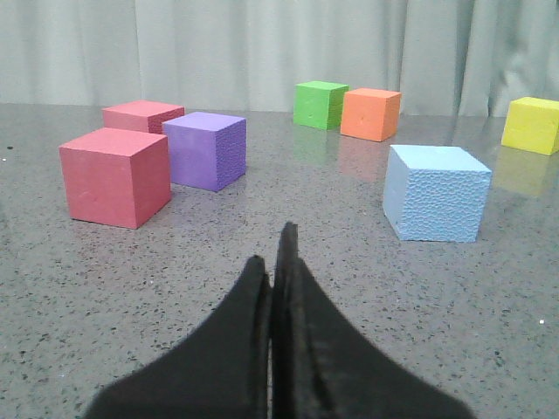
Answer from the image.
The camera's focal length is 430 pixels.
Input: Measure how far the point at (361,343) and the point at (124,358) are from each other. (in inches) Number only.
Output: 7.1
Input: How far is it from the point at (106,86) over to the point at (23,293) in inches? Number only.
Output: 21.9
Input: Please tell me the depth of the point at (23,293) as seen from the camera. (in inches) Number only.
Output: 10.3
